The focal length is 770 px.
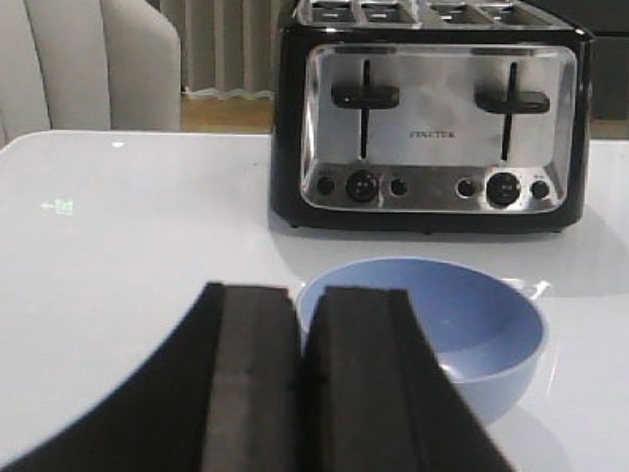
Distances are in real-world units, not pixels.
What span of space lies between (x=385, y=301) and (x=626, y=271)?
54.8cm

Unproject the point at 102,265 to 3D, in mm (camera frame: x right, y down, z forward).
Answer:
(-162, 22, 597)

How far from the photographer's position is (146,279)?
577mm

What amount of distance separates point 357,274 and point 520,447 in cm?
13.3

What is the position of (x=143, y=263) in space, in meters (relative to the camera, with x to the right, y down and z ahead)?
(-0.132, 0.021, 0.601)

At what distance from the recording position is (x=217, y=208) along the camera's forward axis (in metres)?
0.708

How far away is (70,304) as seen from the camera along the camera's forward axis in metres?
0.540

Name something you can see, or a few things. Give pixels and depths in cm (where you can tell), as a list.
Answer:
- shiny toaster (433, 113): 61.2 cm
- blue bowl (433, 331)

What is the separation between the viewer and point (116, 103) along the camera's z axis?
5.381 ft

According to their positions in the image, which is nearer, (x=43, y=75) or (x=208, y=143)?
(x=208, y=143)

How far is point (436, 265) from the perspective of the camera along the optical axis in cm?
48.4

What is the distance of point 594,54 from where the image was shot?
0.604 meters

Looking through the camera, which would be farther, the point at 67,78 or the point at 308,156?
the point at 67,78

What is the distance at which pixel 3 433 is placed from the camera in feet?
1.367

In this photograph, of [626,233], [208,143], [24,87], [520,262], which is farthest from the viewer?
[24,87]

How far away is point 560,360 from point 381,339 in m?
0.422

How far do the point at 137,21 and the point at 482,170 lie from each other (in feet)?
3.755

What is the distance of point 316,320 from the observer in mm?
109
